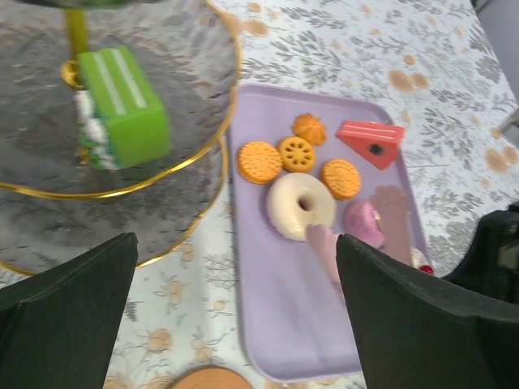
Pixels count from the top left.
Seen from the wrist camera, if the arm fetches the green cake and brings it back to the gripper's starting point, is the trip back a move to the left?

No.

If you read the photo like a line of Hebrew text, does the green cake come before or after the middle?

After.

